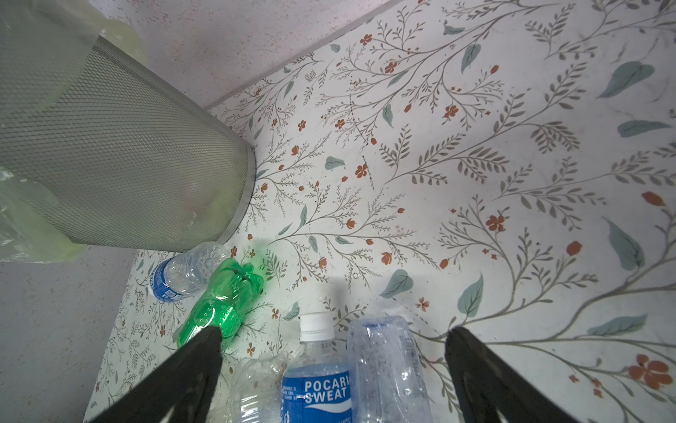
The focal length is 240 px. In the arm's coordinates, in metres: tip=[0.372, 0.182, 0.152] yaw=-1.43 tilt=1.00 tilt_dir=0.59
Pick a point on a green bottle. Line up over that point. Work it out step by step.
Green bottle: pixel (231, 294)
Going straight down, the gripper lands at: (427, 329)
Error right in the picture ≈ -0.207 m
Error up in the picture ≈ 0.029 m
Picture right, in the arm's axes = (cos(yaw), sin(yaw)) = (cos(-1.43), sin(-1.43)) = (0.140, -0.990)
Picture up, in the arm's axes = (-sin(yaw), cos(yaw)) = (0.990, 0.140)
Move = error right * picture right + error up * picture up = -0.207 * (0.140, -0.990) + 0.029 * (0.990, 0.140) = (0.000, 0.209) m
New position = tip + move = (0.372, 0.182) + (0.000, 0.209) = (0.372, 0.391) m
Distance to move = sqrt(0.000^2 + 0.209^2) = 0.209 m
Lined up before the move (within 0.02 m)? 0.209 >= 0.02, so no
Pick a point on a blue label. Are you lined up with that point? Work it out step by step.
Blue label: pixel (315, 398)
Going straight down, the gripper lands at: (427, 329)
Error right in the picture ≈ -0.071 m
Error up in the picture ≈ -0.043 m
Picture right, in the arm's axes = (cos(yaw), sin(yaw)) = (cos(-1.43), sin(-1.43)) = (0.140, -0.990)
Picture up, in the arm's axes = (-sin(yaw), cos(yaw)) = (0.990, 0.140)
Move = error right * picture right + error up * picture up = -0.071 * (0.140, -0.990) + (-0.043) * (0.990, 0.140) = (-0.053, 0.064) m
New position = tip + move = (0.372, 0.182) + (-0.053, 0.064) = (0.319, 0.246) m
Distance to move = sqrt((-0.053)^2 + 0.064^2) = 0.083 m
Lined up (within 0.02 m)? 0.083 >= 0.02, so no
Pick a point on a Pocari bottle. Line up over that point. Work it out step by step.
Pocari bottle: pixel (181, 275)
Going straight down, the gripper lands at: (427, 329)
Error right in the picture ≈ -0.311 m
Error up in the picture ≈ 0.055 m
Picture right, in the arm's axes = (cos(yaw), sin(yaw)) = (cos(-1.43), sin(-1.43)) = (0.140, -0.990)
Picture up, in the arm's axes = (-sin(yaw), cos(yaw)) = (0.990, 0.140)
Move = error right * picture right + error up * picture up = -0.311 * (0.140, -0.990) + 0.055 * (0.990, 0.140) = (0.011, 0.316) m
New position = tip + move = (0.372, 0.182) + (0.011, 0.316) = (0.383, 0.498) m
Distance to move = sqrt(0.011^2 + 0.316^2) = 0.316 m
Lined up before the move (within 0.02 m)? 0.316 >= 0.02, so no
